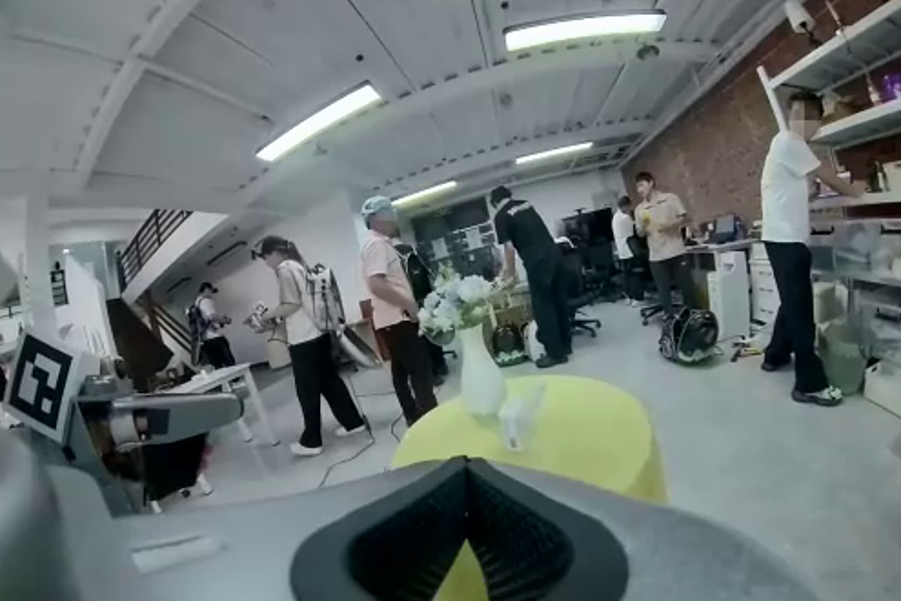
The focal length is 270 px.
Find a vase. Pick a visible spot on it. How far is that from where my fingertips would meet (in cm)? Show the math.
Where the fingertips would meet: pixel (451, 458), depth ~ 10.7 cm
Vase: pixel (481, 379), depth ~ 56.0 cm
Forward = object depth - fingertip depth = 56.0 - 10.7 = 45.3 cm
Right of the fingertips ~ 3.3 cm
Down from the fingertips ~ 5.2 cm
Total distance = sqrt(forward**2 + right**2 + down**2) = sqrt(45.3**2 + 3.3**2 + 5.2**2) = 45.7 cm
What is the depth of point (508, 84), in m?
2.125
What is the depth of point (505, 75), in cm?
200.8
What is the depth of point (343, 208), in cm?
386.1
